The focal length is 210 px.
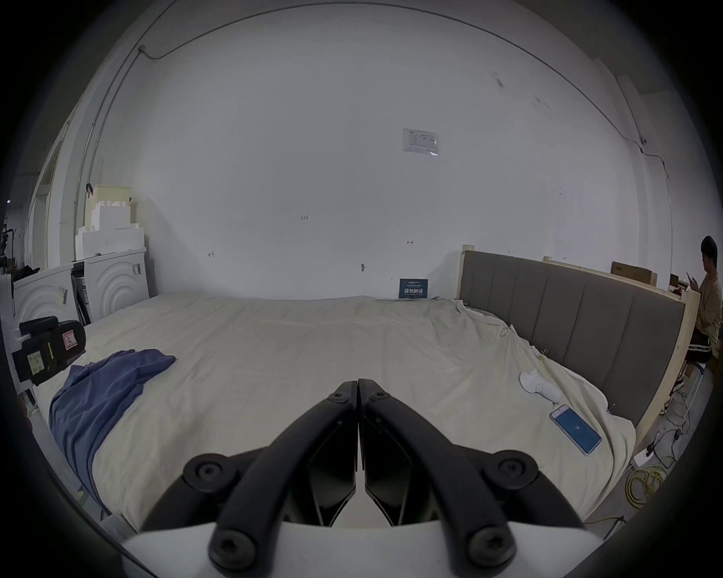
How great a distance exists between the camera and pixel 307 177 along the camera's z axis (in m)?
1.104

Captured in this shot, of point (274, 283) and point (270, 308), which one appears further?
point (274, 283)

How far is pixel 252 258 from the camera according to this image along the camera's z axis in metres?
1.191

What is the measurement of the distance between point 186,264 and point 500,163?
2.307 metres

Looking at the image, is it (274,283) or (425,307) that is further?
(274,283)

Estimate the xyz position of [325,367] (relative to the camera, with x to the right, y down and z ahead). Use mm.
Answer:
(-98, 208, 547)

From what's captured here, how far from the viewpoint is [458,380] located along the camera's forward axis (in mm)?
474

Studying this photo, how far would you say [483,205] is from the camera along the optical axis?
118.4 cm

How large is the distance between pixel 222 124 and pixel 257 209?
738mm

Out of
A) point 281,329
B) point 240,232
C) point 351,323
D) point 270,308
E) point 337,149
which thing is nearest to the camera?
point 281,329

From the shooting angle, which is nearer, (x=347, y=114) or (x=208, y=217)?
(x=347, y=114)

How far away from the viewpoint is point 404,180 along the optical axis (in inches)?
44.69

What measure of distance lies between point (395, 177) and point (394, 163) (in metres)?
0.086

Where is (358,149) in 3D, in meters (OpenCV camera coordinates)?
(-0.019, -0.816, 1.079)

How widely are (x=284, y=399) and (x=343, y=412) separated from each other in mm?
422

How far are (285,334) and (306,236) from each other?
65.8cm

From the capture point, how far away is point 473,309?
93.0 cm

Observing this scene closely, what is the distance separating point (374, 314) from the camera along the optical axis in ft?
3.094

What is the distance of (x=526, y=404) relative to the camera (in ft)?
1.156

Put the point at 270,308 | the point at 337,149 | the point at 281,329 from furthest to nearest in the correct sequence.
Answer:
the point at 337,149 > the point at 270,308 > the point at 281,329

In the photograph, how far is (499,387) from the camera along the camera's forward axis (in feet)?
1.387

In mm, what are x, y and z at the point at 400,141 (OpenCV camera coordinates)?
(234, -889, 1075)

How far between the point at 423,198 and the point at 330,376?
109.8 centimetres
